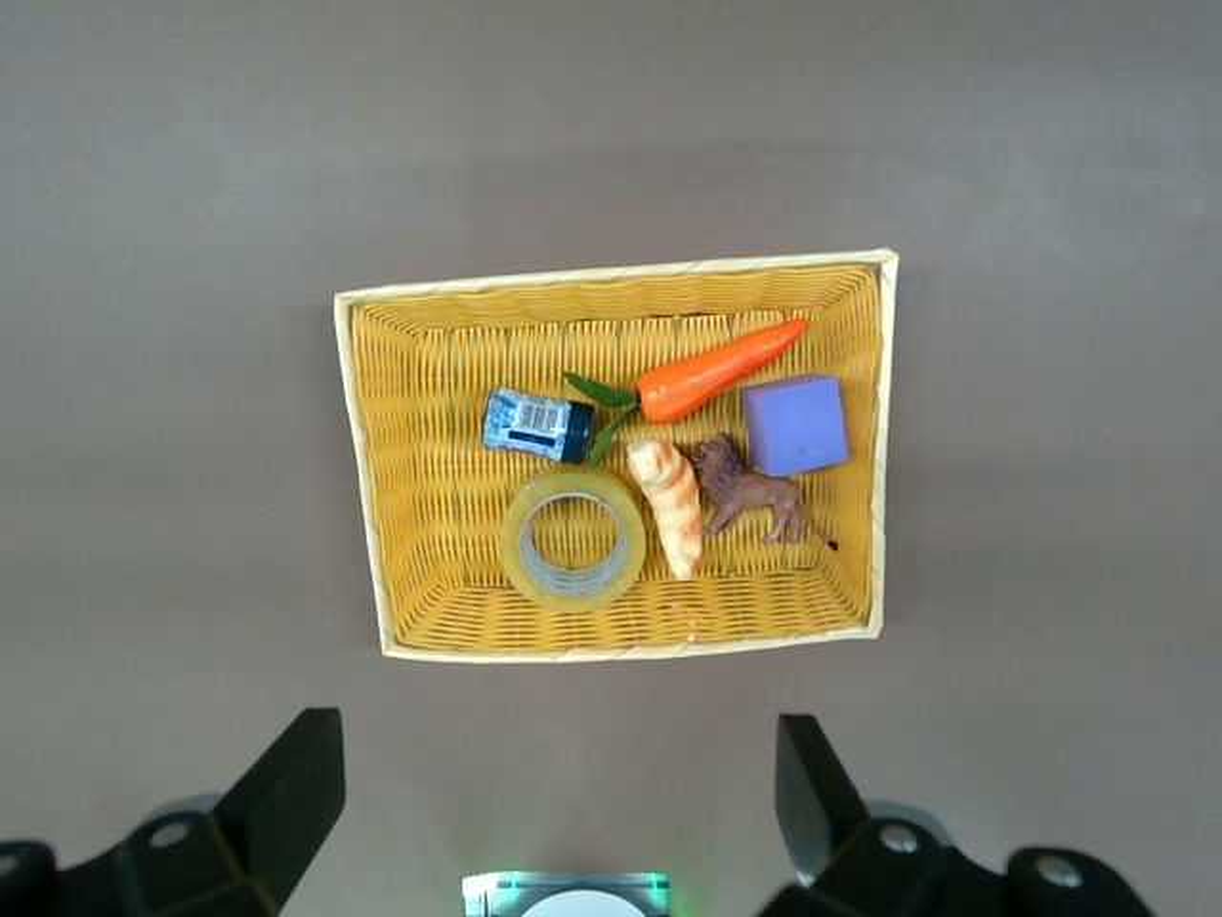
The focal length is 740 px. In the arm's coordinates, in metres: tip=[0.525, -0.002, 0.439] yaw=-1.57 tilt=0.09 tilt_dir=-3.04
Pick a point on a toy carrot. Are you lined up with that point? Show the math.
Toy carrot: pixel (673, 390)
Going straight down, the gripper lands at: (590, 432)
Error right in the picture ≈ 0.061 m
Error up in the picture ≈ 0.031 m
Picture right, in the arm's axes = (cos(yaw), sin(yaw)) = (cos(-1.57), sin(-1.57)) = (0.001, -1.000)
Picture up, in the arm's axes = (-sin(yaw), cos(yaw)) = (1.000, 0.001)
Move = error right × picture right + error up × picture up = 0.061 × (0.001, -1.000) + 0.031 × (1.000, 0.001) = (0.031, -0.061) m
Target = tip + move = (0.525, -0.002) + (0.031, -0.061) = (0.556, -0.063) m
Distance to move = √(0.031² + (-0.061)²) = 0.068 m
Lined up (within 0.02 m)? 0.068 ≥ 0.02, so no
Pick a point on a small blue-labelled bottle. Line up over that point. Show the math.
Small blue-labelled bottle: pixel (554, 428)
Going straight down, the gripper lands at: (590, 432)
Error right in the picture ≈ -0.026 m
Error up in the picture ≈ 0.005 m
Picture right, in the arm's axes = (cos(yaw), sin(yaw)) = (cos(-1.57), sin(-1.57)) = (0.001, -1.000)
Picture up, in the arm's axes = (-sin(yaw), cos(yaw)) = (1.000, 0.001)
Move = error right × picture right + error up × picture up = -0.026 × (0.001, -1.000) + 0.005 × (1.000, 0.001) = (0.005, 0.026) m
Target = tip + move = (0.525, -0.002) + (0.005, 0.026) = (0.530, 0.024) m
Distance to move = √(0.005² + 0.026²) = 0.026 m
Lined up to begin with (within 0.02 m)? 0.026 ≥ 0.02, so no
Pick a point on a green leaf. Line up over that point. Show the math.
Green leaf: pixel (608, 396)
Going straight down, the gripper lands at: (590, 432)
Error right in the picture ≈ 0.013 m
Error up in the picture ≈ 0.026 m
Picture right, in the arm's axes = (cos(yaw), sin(yaw)) = (cos(-1.57), sin(-1.57)) = (0.001, -1.000)
Picture up, in the arm's axes = (-sin(yaw), cos(yaw)) = (1.000, 0.001)
Move = error right × picture right + error up × picture up = 0.013 × (0.001, -1.000) + 0.026 × (1.000, 0.001) = (0.026, -0.013) m
Target = tip + move = (0.525, -0.002) + (0.026, -0.013) = (0.551, -0.015) m
Distance to move = √(0.026² + (-0.013)²) = 0.029 m
Lined up to begin with (within 0.02 m)? 0.029 ≥ 0.02, so no
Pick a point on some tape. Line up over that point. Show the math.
Tape: pixel (554, 587)
Going straight down, the gripper lands at: (590, 432)
Error right in the picture ≈ -0.031 m
Error up in the picture ≈ -0.120 m
Picture right, in the arm's axes = (cos(yaw), sin(yaw)) = (cos(-1.57), sin(-1.57)) = (0.001, -1.000)
Picture up, in the arm's axes = (-sin(yaw), cos(yaw)) = (1.000, 0.001)
Move = error right × picture right + error up × picture up = -0.031 × (0.001, -1.000) + (-0.120) × (1.000, 0.001) = (-0.120, 0.031) m
Target = tip + move = (0.525, -0.002) + (-0.120, 0.031) = (0.405, 0.029) m
Distance to move = √((-0.120)² + 0.031²) = 0.124 m
Lined up to begin with (within 0.02 m)? 0.124 ≥ 0.02, so no
